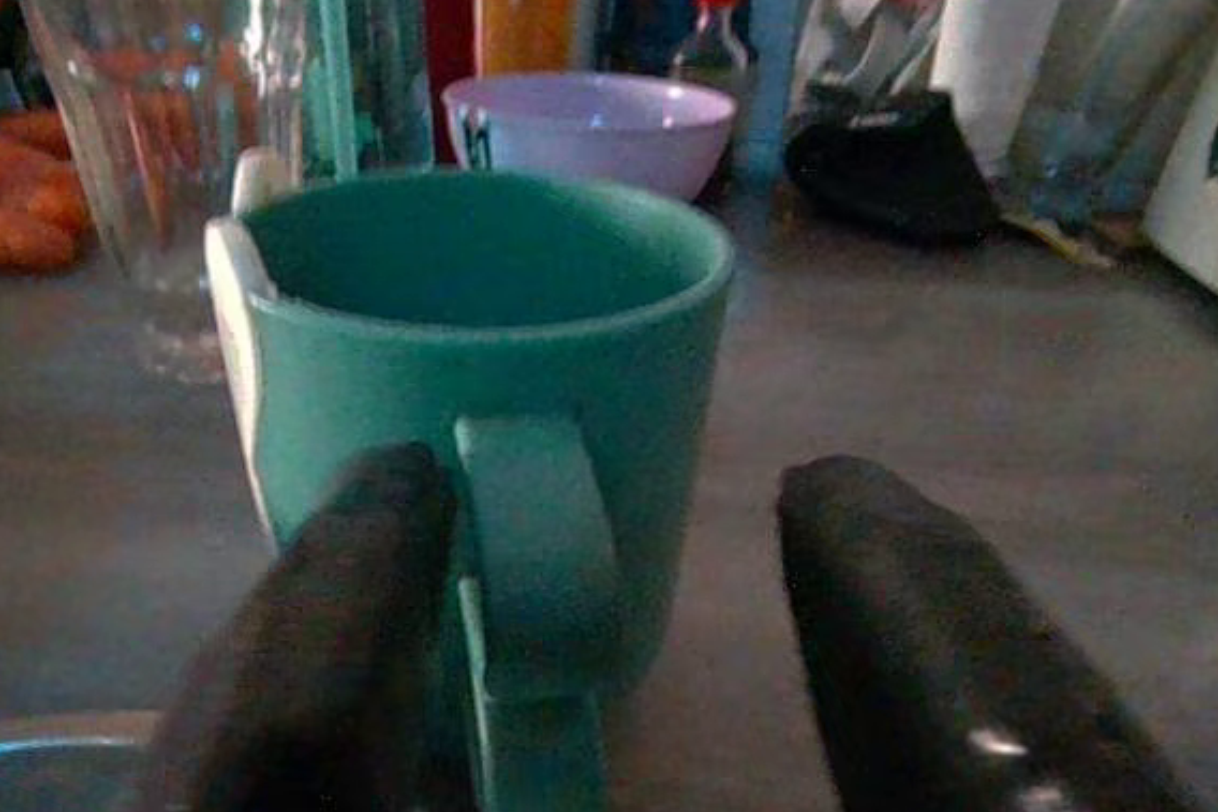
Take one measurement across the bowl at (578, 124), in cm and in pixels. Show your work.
True size ~ 12.7 cm
Endpoints: (445, 105), (723, 146)
Apparent size = sqrt((723 - 445)**2 + (146 - 105)**2) = 281 px
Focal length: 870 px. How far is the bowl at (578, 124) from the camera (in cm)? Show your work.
Distance = focal length * true size / apparent size = 870 * 12.7 / 281 = 39.3 cm
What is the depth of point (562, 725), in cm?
10.0
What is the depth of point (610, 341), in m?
0.116
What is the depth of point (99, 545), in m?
0.205
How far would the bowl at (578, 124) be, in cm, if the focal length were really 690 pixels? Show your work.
Distance = focal length * true size / apparent size = 690 * 12.7 / 281 = 31.2 cm
